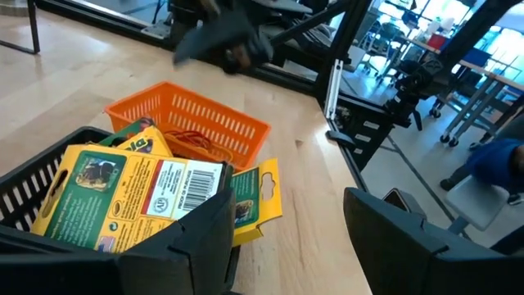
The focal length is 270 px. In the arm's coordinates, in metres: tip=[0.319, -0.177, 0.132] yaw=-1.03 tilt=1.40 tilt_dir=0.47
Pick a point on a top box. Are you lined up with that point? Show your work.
Top box: at (135, 192)
Going straight down, the gripper lands: below the picture
Error right in the picture ≈ -0.073 m
Error up in the picture ≈ 0.049 m
Picture right, in the arm's axes = (cos(yaw), sin(yaw)) = (cos(-1.03), sin(-1.03)) = (0.515, -0.857)
Picture up, in the arm's axes = (-sin(yaw), cos(yaw)) = (0.857, 0.515)
Move = error right · picture right + error up · picture up = -0.073 · (0.515, -0.857) + 0.049 · (0.857, 0.515) = (0.004, 0.088) m
Target = tip + move = (0.319, -0.177) + (0.004, 0.088) = (0.323, -0.089) m
Length of the move = √(0.004² + 0.088²) = 0.088 m
Lined up (within 0.02 m)? 0.088 ≥ 0.02, so no
